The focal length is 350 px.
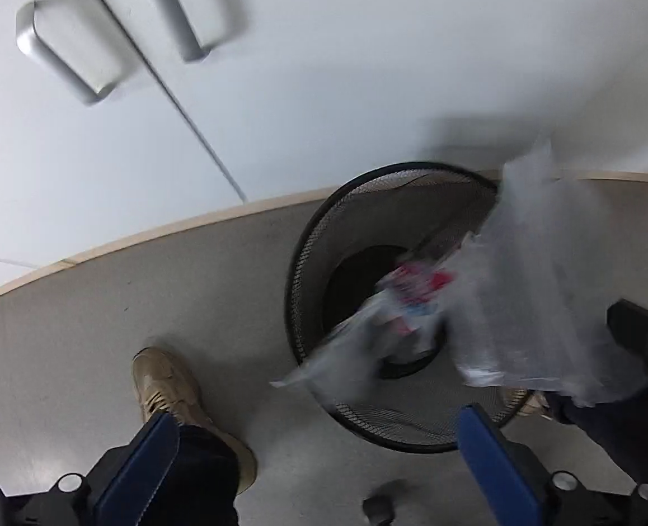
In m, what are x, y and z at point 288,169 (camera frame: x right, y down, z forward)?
(-0.036, -0.097, 0.346)

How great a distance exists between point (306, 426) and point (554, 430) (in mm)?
470

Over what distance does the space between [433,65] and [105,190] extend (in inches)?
11.85

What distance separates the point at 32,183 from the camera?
0.210 metres

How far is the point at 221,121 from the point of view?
0.235 metres

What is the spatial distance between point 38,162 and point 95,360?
47.0cm

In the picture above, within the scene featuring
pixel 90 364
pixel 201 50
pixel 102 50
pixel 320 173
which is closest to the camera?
pixel 102 50

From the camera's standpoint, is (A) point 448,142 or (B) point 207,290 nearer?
(A) point 448,142

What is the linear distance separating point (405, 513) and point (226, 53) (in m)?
0.665

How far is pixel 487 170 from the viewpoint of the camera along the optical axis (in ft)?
1.369

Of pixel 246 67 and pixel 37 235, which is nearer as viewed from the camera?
pixel 246 67

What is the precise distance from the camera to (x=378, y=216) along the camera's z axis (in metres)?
0.421

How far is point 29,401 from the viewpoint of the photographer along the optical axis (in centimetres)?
50.7

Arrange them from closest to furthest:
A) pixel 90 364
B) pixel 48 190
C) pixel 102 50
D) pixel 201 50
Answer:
pixel 102 50 → pixel 201 50 → pixel 48 190 → pixel 90 364

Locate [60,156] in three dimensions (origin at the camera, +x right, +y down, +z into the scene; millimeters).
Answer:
(-197, -90, 197)

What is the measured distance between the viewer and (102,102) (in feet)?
0.546

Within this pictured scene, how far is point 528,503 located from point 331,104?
261 millimetres

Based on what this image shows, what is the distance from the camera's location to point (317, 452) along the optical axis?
1.630 ft

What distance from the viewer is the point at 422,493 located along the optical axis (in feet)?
1.574

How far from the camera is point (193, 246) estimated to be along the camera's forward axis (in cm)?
54.9

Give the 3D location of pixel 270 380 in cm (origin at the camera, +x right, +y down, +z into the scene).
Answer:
(-8.5, 18.4, 51.8)

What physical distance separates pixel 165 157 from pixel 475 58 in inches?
9.96

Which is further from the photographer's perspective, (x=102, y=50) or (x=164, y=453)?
(x=102, y=50)
